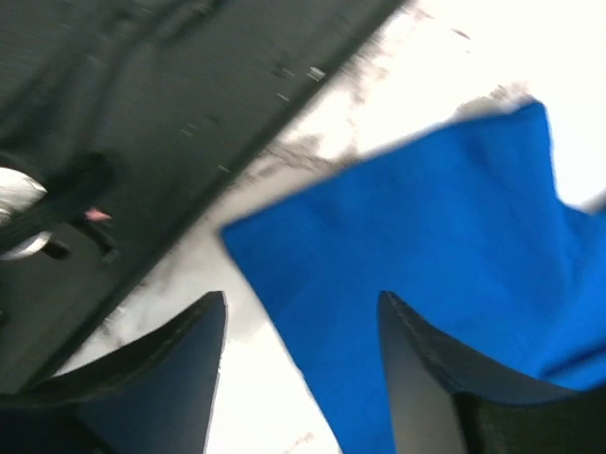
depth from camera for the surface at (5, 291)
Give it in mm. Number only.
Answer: 150
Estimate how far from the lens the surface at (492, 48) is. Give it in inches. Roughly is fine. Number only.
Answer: 7
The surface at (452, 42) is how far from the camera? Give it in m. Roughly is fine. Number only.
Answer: 0.18
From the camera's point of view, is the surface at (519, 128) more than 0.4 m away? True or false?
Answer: False
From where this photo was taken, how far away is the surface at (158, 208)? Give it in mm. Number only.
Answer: 163
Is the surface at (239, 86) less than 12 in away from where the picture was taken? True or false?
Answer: True
